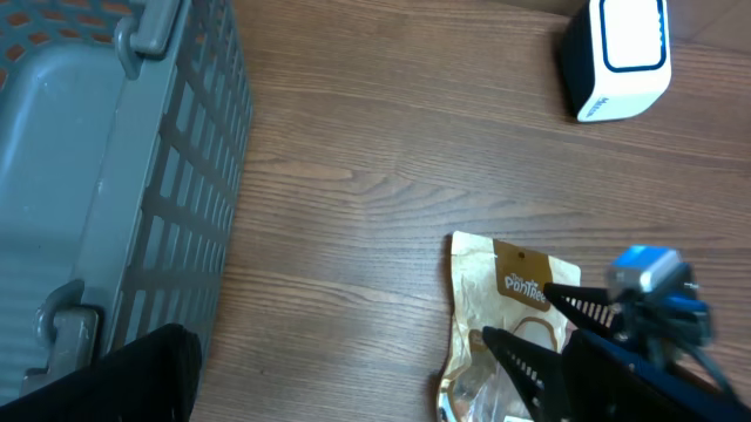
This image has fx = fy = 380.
Input: Where do I need to move, side to side and up and down, to be pointing at the grey slatted basket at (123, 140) (m)? Roughly is fine. Leave out the unit. Use signs: + is right and up.
Output: [-0.10, +0.03]
Input: Tell me the along-axis distance from the gripper's tips to the grey slatted basket. Use m. Roughly is fine. Leave out the unit.
Output: 0.08
Input: Which way to the packet from the tool tip, left or right?
Output: right
Input: What is the forward (approach-axis) distance from the jaw tips to the packet (m)? Roughly is fine. Leave out the unit.
Output: 0.24
